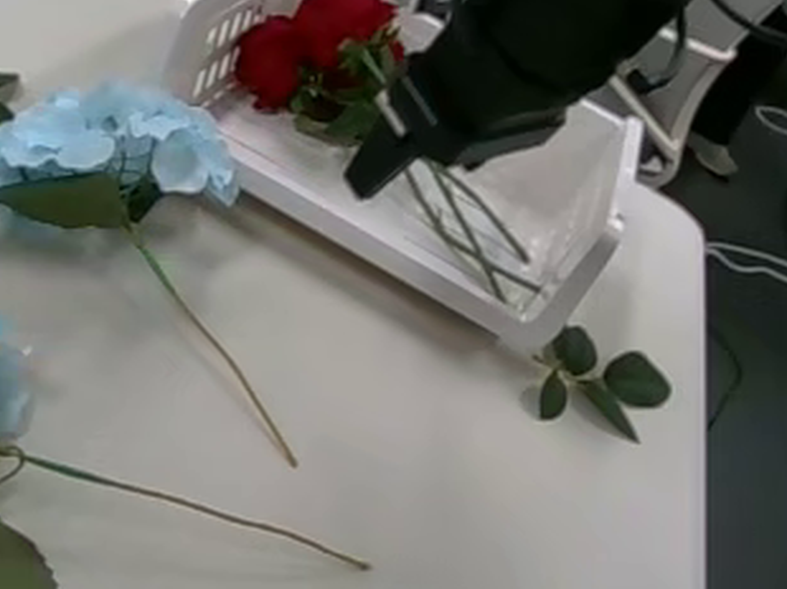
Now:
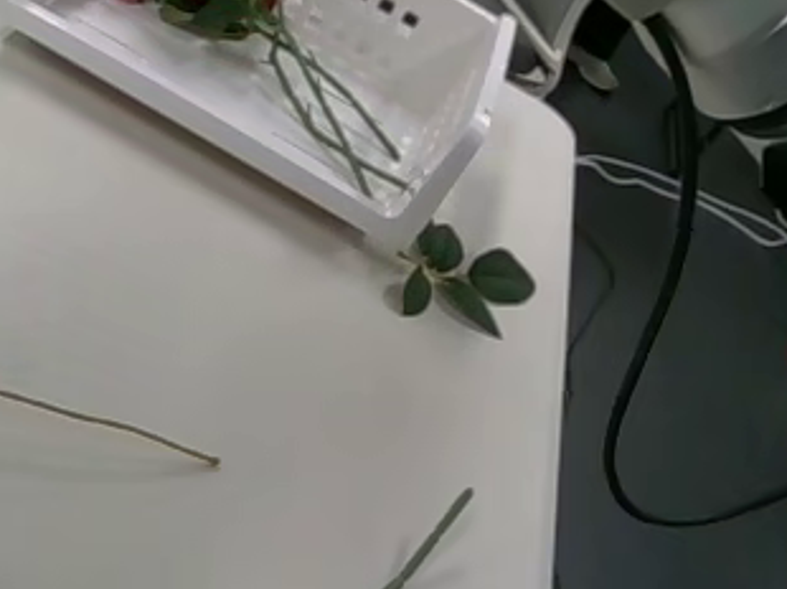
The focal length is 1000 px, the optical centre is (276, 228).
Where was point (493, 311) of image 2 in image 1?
[630, 414]
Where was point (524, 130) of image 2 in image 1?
[652, 229]
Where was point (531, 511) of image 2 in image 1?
out of view
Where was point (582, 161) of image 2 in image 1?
[706, 252]
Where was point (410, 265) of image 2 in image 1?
[545, 368]
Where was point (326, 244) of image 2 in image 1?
[461, 348]
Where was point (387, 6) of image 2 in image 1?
hidden
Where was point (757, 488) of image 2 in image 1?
out of view
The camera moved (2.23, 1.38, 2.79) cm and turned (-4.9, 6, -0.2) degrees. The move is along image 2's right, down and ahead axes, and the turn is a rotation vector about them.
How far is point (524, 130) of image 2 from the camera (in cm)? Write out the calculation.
In image 1: (652, 229)
Lens distortion: small
Corrected for the turn = (652, 229) rotated by (4.9, -6, 0.2) degrees = (538, 146)
Disparity in y = 146 - 130 = 16 px
Pixels from centre = 146 - 228 = -82 px
Depth = (focal length * move down - pixels from centre * move ahead) / disparity = (1000 * 1.38 - (-82) * 2.79) / 16 = (1380 - (-228.78)) / 16 = 1608.78 / 16 = 100.5 cm
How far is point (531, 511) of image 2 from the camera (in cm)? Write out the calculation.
In image 1: out of view, so can't triangulate
Estimated depth ≈ 60.4 cm
